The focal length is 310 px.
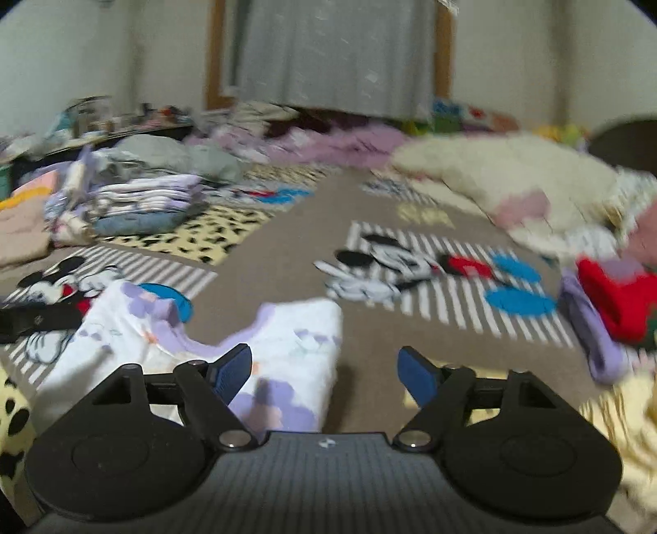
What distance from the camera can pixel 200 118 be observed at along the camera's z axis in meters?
1.75

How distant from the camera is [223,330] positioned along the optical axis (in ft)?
1.03

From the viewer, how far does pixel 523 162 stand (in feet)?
2.30

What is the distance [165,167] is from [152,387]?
3.085ft

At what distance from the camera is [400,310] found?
14.39 inches

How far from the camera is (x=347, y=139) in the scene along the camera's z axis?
4.305ft

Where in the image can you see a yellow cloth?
(620, 415)

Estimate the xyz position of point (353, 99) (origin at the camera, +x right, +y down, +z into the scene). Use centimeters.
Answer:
(15.9, -98.1, 147.2)

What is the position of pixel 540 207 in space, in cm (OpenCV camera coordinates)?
(54.7, -17.8, 61.9)

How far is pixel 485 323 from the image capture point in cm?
34.5

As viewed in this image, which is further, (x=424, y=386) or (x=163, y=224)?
(x=163, y=224)

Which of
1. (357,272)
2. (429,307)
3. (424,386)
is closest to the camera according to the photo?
(424,386)

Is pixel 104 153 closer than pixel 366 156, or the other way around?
pixel 104 153

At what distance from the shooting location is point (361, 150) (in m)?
1.27

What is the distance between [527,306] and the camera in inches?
14.83

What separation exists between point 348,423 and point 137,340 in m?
0.17

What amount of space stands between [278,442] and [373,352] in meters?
0.25

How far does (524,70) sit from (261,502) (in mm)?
2049
